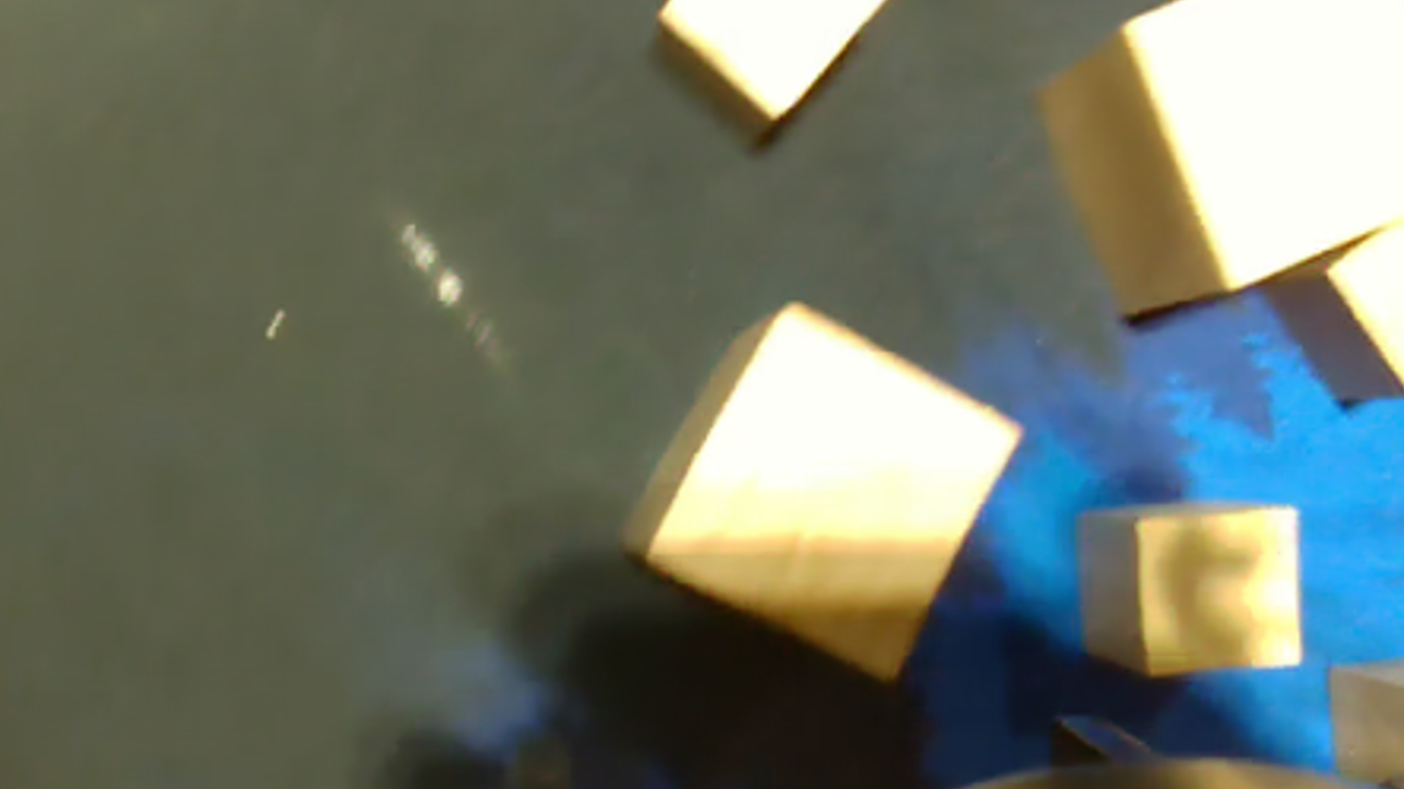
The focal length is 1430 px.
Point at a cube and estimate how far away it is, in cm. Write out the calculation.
Pixel: (1193, 562)
Edges: (1188, 504), (1192, 669)
Span in the image = √((1192 - 1188)² + (669 - 504)²) = 165 px
Actual span ≈ 3.1 cm
Distance = focal length · actual span / span in the image = 1430 · 3.1 / 165 = 26.9 cm
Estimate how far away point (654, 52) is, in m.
0.29
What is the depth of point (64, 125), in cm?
28.8
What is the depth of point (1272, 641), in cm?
26.8
